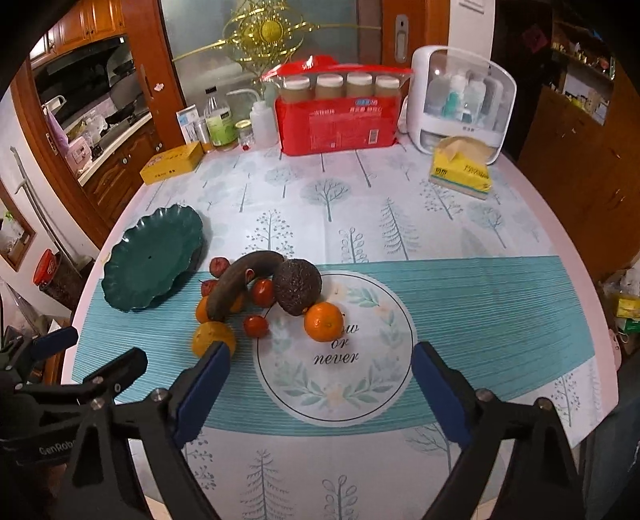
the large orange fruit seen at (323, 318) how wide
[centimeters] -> About 4.4 centimeters across.
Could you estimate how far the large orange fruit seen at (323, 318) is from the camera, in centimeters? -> About 26.4 centimeters from the camera.
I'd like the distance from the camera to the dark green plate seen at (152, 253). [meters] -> 0.379 meters from the camera.
